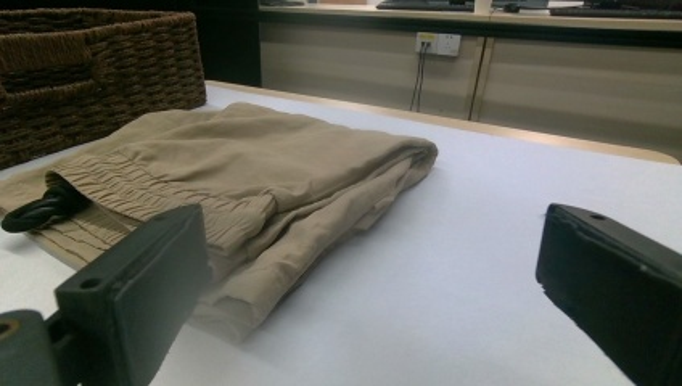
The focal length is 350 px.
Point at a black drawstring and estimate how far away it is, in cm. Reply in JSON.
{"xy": [39, 211], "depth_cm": 23.6}
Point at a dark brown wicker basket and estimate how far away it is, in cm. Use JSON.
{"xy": [98, 73], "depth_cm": 37.7}
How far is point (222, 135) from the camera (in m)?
0.357
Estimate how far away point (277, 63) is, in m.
1.714
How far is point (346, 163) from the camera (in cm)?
27.0
